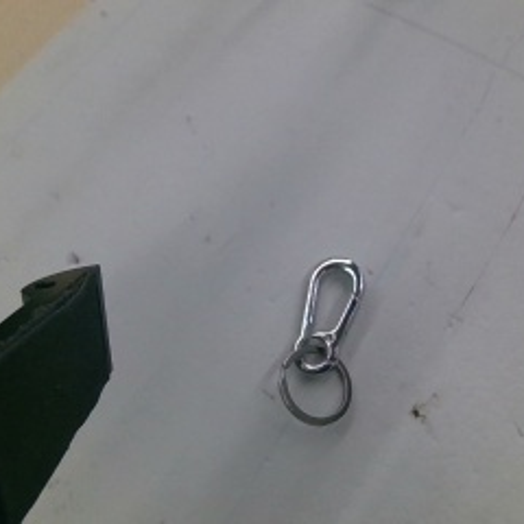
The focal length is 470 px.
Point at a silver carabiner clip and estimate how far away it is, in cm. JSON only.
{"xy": [317, 343], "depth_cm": 18.4}
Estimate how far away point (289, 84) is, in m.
0.23
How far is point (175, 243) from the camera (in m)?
0.20
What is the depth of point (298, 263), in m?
0.20
